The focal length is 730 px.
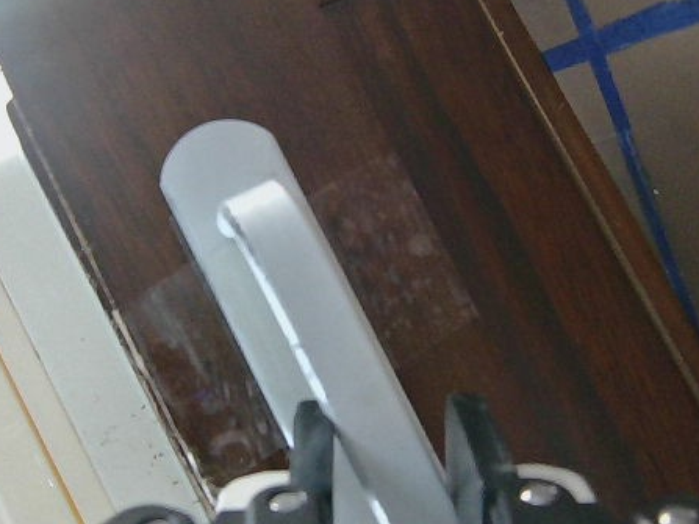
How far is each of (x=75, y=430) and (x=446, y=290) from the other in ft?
0.519

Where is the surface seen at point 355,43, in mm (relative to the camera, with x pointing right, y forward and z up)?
(3, 299, 90)

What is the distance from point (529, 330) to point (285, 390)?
0.157 metres

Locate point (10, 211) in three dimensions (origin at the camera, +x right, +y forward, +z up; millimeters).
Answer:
(-127, 271, 19)

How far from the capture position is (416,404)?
27.7 cm

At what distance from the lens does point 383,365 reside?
14.2 centimetres

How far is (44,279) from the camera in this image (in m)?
0.270

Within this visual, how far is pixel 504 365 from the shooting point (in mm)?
291

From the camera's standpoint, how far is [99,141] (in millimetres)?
169

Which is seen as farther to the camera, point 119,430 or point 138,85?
point 119,430

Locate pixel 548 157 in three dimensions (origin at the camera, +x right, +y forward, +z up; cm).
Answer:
(8.3, 30.6, 4.4)

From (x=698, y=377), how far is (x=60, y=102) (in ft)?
0.868

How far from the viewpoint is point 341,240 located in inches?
6.96

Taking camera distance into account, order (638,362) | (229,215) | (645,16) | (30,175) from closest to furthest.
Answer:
1. (229,215)
2. (645,16)
3. (30,175)
4. (638,362)

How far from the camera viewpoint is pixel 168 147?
17.1 cm

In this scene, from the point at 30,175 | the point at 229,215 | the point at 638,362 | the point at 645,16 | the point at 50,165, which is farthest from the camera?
the point at 638,362

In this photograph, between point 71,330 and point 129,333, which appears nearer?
point 129,333

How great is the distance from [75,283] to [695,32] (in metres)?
0.231

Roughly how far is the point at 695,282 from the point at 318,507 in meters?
0.236

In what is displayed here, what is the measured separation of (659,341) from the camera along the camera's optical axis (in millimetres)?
303

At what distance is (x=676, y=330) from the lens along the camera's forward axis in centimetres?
30.5
